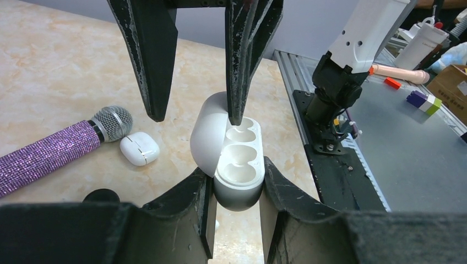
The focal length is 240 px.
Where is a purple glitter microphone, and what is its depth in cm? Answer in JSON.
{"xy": [34, 160], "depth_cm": 26.8}
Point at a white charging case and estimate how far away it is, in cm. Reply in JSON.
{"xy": [218, 144], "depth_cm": 10.6}
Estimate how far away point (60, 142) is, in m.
0.287
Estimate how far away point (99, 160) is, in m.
0.328
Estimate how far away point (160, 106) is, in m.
0.131
